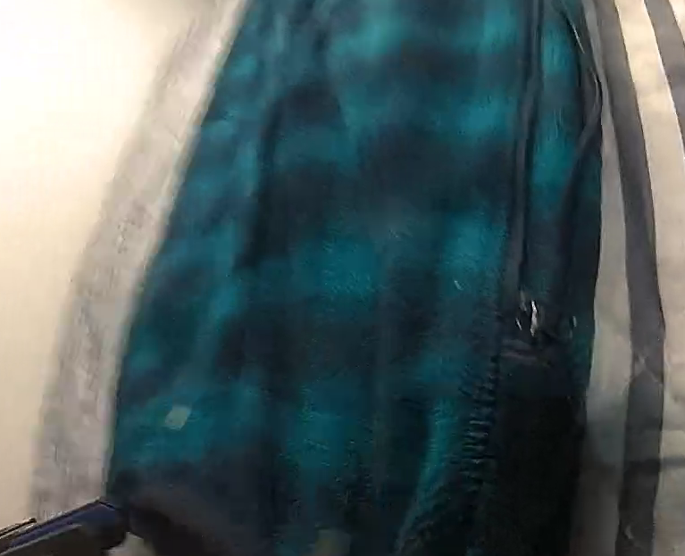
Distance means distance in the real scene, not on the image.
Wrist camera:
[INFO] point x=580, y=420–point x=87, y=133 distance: 29.4in.
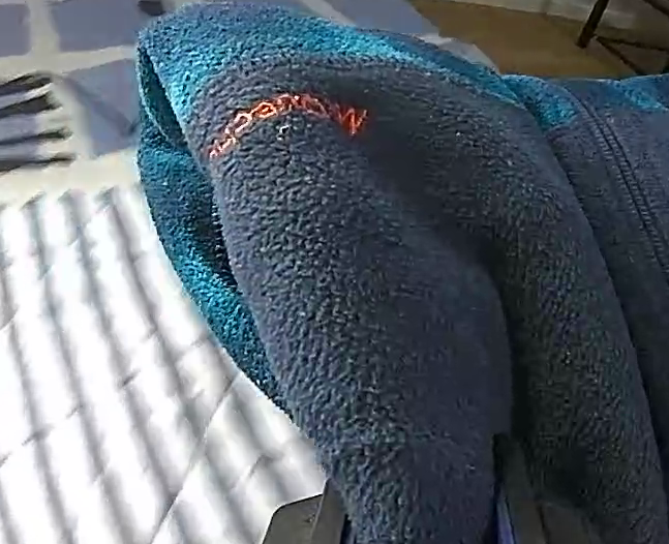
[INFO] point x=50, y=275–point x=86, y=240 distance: 1.3in.
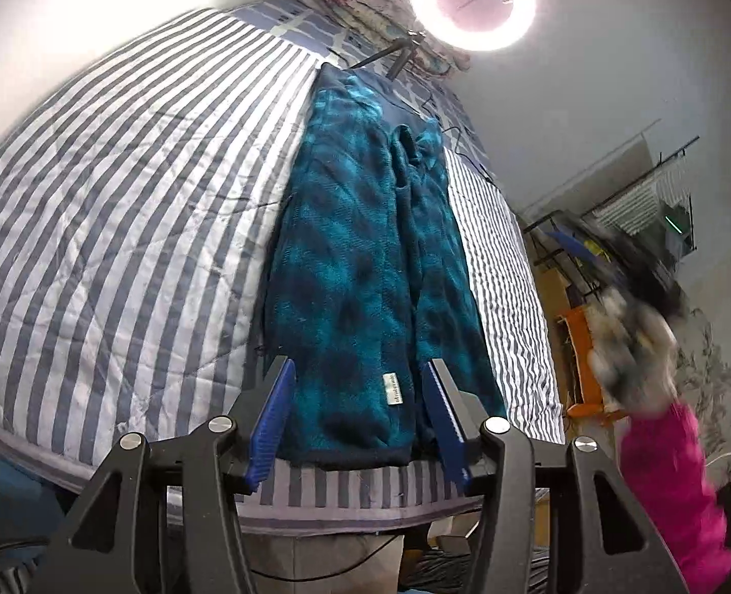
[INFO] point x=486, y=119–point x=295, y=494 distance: 87.6in.
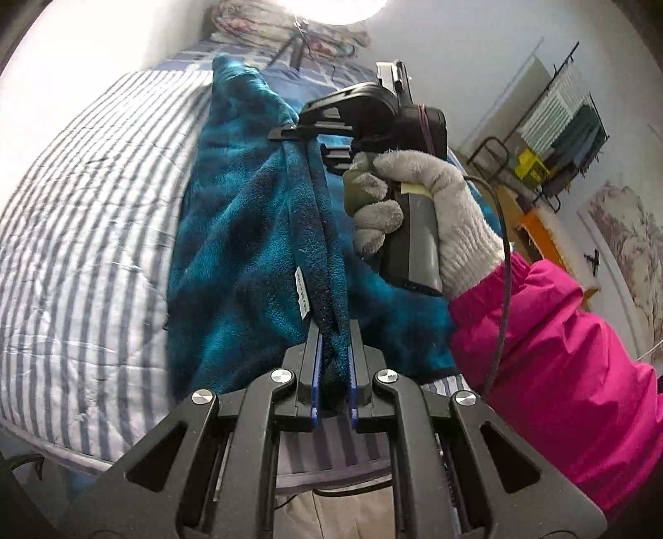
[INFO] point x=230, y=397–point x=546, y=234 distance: 83.4in.
